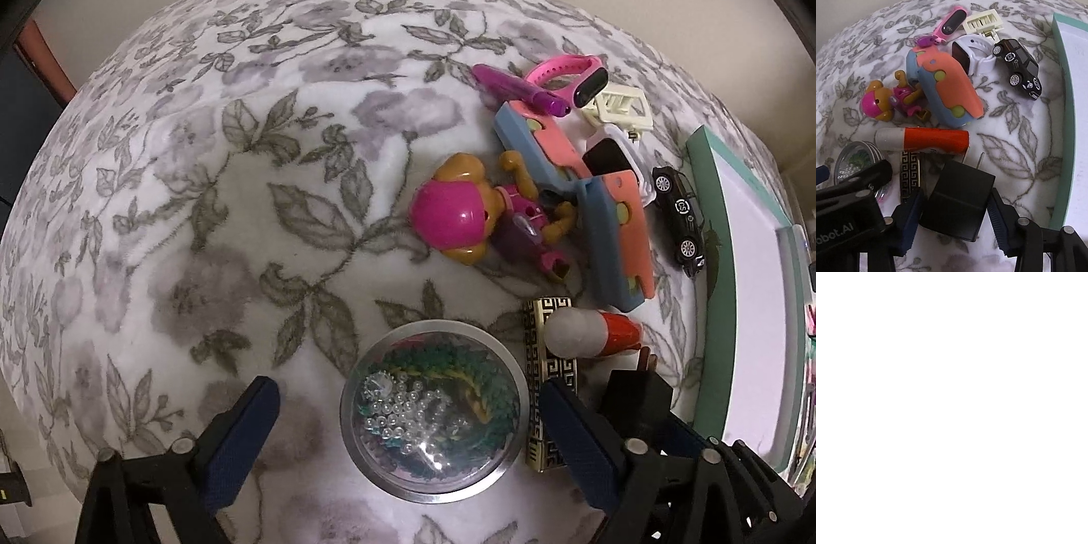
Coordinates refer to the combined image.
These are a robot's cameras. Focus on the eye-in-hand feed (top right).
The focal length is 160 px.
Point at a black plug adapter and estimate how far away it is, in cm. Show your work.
Pixel: (958, 204)
Endpoints: (932, 191), (986, 211)
Apparent size = sqrt((986 - 932)**2 + (211 - 191)**2) = 58 px
Actual size ~ 4.0 cm
Distance from the camera = focal length * actual size / apparent size = 160 * 4.0 / 58 = 11.0 cm
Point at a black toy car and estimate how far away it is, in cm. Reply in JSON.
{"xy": [1020, 67], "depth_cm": 11.8}
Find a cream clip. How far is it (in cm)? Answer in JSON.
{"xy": [984, 22], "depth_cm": 15.5}
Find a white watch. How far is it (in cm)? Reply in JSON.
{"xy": [971, 54], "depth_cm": 13.6}
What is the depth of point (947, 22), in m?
0.153
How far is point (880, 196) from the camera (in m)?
0.144
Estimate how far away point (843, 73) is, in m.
0.249
